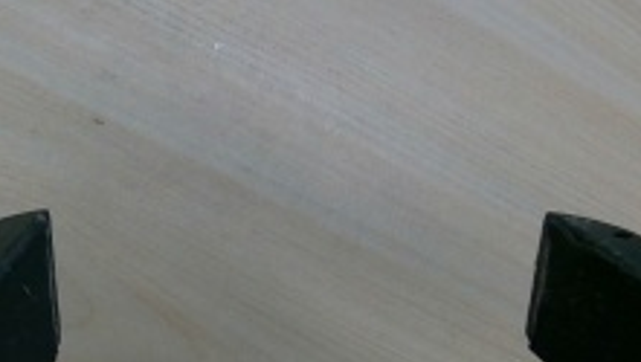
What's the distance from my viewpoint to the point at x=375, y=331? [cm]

Relative to the camera, the point at x=375, y=331 sits at a depth of 17.6 cm.

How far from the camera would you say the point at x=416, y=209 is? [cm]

The point at x=416, y=209 has a depth from the camera of 18.7 cm.

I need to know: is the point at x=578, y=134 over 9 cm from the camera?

Yes

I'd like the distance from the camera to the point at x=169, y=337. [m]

Relative to the camera, the point at x=169, y=337 sits at a depth of 0.155 m.

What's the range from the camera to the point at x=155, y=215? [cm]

Relative to the camera, the point at x=155, y=215 sits at a depth of 15.9 cm.

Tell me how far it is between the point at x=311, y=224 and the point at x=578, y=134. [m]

The estimated distance from the point at x=578, y=134 to the point at x=311, y=224 is 0.096 m.

